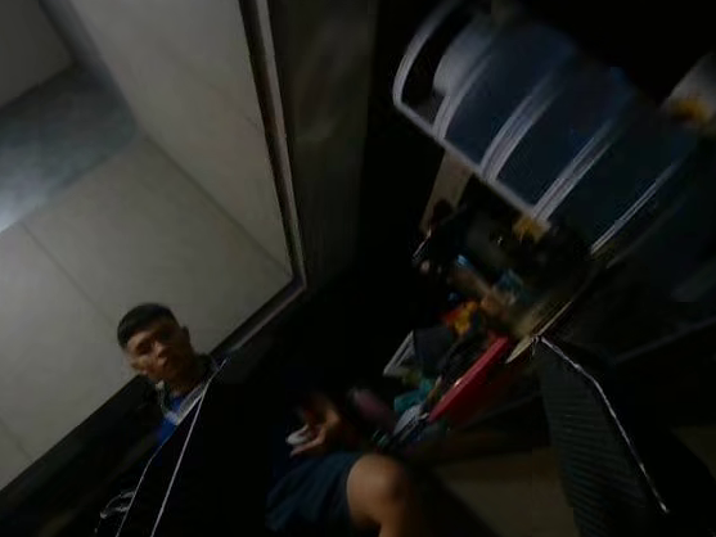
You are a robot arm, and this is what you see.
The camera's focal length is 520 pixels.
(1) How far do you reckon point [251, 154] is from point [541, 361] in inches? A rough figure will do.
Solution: 41 inches
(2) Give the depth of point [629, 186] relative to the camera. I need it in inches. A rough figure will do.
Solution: 26 inches
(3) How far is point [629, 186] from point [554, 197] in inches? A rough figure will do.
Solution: 4 inches
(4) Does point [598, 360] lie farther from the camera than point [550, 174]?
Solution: nope
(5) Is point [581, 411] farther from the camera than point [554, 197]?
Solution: nope
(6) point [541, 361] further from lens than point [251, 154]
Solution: nope
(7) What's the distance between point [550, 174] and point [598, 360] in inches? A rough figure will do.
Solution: 27 inches
